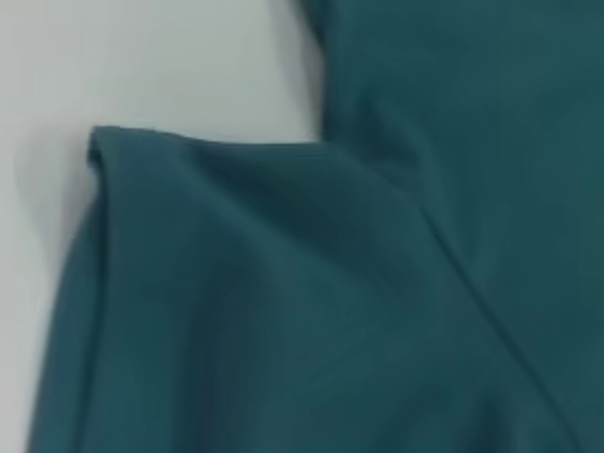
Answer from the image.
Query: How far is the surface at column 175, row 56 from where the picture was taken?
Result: 33.5cm
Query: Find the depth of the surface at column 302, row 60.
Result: 35.4cm
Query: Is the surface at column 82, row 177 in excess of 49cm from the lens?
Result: Nope
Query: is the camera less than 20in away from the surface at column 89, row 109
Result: Yep
